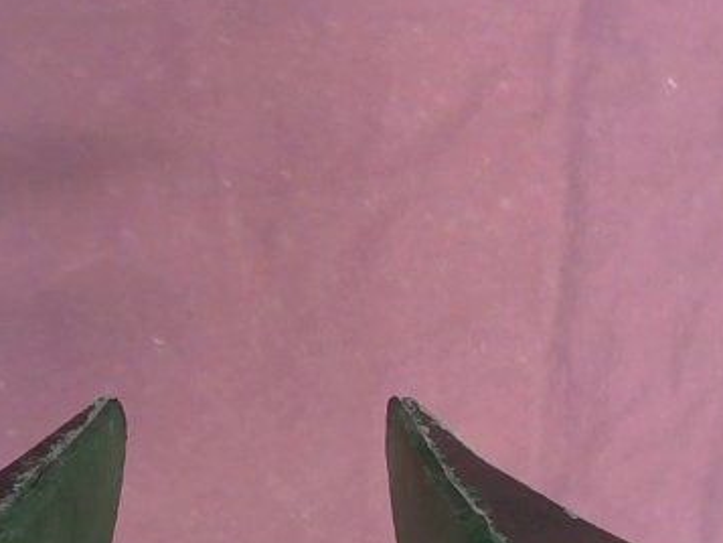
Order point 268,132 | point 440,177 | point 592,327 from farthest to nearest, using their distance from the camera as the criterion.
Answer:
point 592,327
point 440,177
point 268,132

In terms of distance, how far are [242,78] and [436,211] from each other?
81 millimetres

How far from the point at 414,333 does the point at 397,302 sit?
0.048 ft

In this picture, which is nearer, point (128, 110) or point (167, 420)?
point (128, 110)

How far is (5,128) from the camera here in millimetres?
192

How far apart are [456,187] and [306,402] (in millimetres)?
87

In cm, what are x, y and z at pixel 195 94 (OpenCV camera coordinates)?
(-4.5, -4.8, 21.2)

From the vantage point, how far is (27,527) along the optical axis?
0.283ft

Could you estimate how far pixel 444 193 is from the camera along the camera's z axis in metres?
0.26

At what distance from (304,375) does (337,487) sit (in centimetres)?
5.0

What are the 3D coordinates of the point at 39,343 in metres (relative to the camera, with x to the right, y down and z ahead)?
(-0.090, 0.020, 0.215)

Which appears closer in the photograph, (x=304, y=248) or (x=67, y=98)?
(x=67, y=98)

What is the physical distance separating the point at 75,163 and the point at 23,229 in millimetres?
23

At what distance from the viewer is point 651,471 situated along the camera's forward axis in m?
0.37

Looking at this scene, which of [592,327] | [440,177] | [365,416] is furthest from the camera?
[592,327]

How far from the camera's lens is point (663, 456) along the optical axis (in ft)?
1.21

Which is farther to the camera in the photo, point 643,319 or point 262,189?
point 643,319

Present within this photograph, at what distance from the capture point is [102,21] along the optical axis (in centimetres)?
19.4

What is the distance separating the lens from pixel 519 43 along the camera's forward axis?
0.26 meters

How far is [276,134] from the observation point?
227mm

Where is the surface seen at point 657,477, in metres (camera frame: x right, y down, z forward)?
(0.136, 0.095, 0.373)

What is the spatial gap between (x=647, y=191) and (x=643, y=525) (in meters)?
0.17

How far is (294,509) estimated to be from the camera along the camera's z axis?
0.913ft
